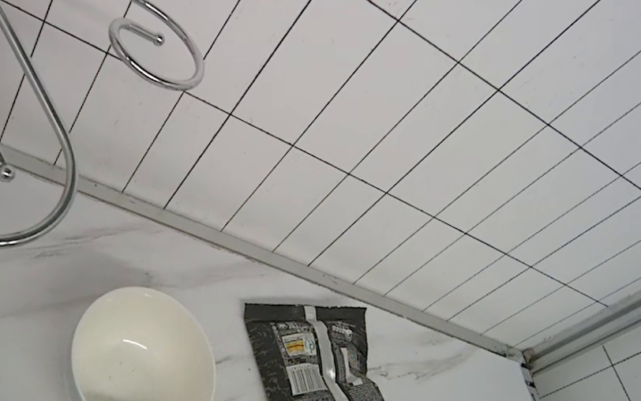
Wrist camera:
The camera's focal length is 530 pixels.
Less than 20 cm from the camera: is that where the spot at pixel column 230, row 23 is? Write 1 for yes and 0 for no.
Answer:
0
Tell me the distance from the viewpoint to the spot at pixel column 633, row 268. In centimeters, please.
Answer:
approx. 82 cm
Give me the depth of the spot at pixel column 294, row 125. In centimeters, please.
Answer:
approx. 55 cm
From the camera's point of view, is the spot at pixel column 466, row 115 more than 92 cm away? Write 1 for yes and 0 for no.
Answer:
0
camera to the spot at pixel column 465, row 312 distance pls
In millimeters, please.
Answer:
approx. 844 mm
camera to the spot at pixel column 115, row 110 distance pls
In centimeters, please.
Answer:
approx. 50 cm
